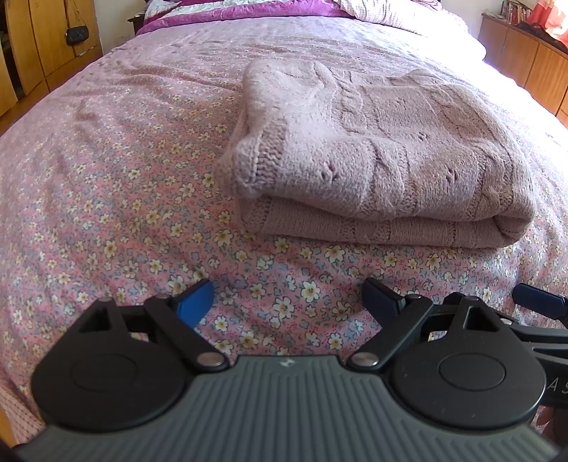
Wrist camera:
Query: From where the camera stands, is the spot at pixel column 152, row 250 or the spot at pixel column 370, row 161 closer? Answer in JSON.
Result: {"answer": "spot at pixel column 370, row 161"}
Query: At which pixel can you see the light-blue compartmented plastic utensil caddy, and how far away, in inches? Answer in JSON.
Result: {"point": null, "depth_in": null}
Query: what is distance of the spot at pixel column 207, row 37 to the camera
Give it in inches. Answer in JSON.
Result: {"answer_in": 25}
Query: Point to a flowered bedspread, then give the depth in inches. Answer in JSON.
Result: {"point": [106, 198], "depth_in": 7}
Query: Is there a dusty-pink knitted sweater in this image? Answer in JSON.
Result: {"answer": true}
